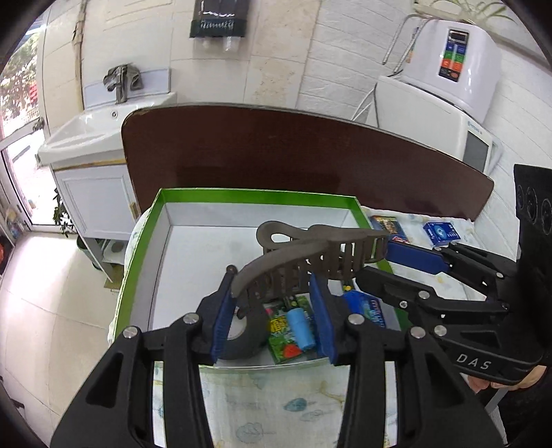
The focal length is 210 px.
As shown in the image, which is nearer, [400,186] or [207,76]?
[400,186]

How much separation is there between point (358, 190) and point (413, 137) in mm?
341

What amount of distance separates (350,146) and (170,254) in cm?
28.0

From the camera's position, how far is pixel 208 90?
0.583 metres

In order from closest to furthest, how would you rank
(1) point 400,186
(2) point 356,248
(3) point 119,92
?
(2) point 356,248 < (1) point 400,186 < (3) point 119,92

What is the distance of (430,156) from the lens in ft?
0.917

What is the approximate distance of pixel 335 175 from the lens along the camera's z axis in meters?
0.296

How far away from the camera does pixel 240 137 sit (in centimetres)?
24.2

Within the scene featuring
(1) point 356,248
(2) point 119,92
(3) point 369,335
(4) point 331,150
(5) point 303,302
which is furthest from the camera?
(2) point 119,92

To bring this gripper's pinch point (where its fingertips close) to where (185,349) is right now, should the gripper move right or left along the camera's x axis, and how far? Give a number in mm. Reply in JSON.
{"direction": "left", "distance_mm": 31}

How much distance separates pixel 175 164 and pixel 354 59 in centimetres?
73.3

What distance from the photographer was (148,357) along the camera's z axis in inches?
2.46

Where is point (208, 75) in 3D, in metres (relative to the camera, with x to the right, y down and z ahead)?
(-0.226, -0.498, 0.543)

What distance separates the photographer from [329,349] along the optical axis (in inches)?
2.75

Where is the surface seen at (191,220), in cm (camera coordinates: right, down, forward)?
(-12.0, -0.8, 28.2)

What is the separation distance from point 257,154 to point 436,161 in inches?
12.24

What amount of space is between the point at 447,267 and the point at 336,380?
15.4 cm

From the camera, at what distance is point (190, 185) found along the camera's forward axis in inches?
11.04

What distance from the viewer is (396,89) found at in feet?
1.568

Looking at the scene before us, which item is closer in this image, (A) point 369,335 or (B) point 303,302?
(A) point 369,335

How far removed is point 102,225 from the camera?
21.75 inches

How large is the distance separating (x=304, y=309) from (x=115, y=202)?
614 millimetres

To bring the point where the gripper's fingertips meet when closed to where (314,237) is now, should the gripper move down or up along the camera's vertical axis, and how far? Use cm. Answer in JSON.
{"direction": "up", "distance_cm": 2.7}

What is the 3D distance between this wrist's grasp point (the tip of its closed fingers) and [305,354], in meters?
0.110

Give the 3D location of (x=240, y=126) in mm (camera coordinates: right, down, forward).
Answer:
(-43, -119, 232)

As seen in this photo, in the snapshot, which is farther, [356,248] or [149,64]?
[149,64]

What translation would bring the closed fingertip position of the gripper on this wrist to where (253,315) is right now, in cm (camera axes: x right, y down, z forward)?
(-2.1, 4.7, 5.0)
